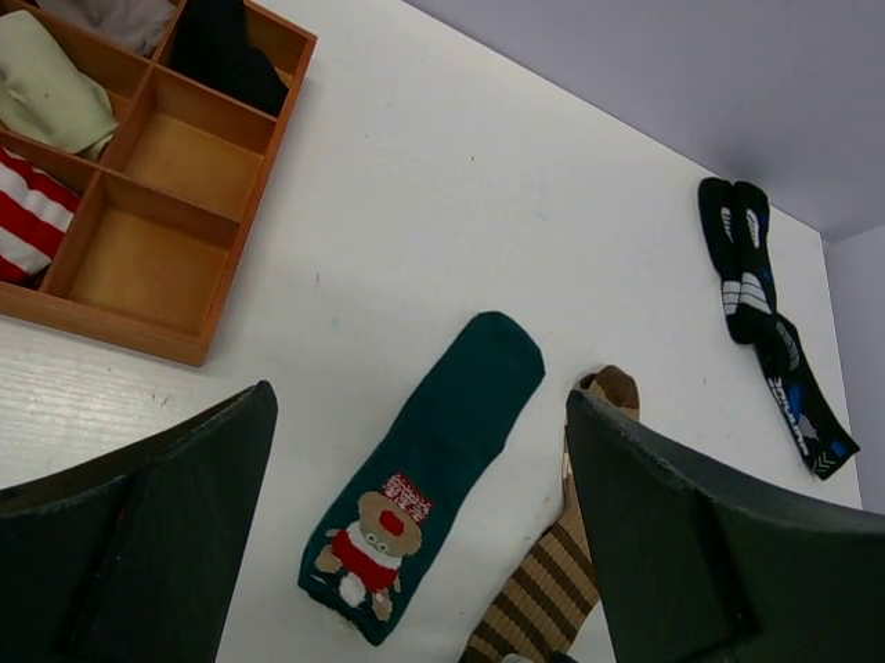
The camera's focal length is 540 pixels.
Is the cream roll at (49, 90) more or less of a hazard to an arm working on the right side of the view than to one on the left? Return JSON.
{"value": "less"}

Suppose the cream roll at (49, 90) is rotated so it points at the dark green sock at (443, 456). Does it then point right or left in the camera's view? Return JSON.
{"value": "right"}

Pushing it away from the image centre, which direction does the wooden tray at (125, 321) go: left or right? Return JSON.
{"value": "left"}

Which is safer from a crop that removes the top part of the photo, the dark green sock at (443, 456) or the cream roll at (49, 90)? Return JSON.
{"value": "the dark green sock"}

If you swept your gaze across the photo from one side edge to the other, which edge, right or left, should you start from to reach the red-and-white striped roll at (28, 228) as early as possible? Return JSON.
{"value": "left"}

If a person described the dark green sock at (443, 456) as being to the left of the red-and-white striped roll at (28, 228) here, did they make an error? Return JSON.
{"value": "yes"}

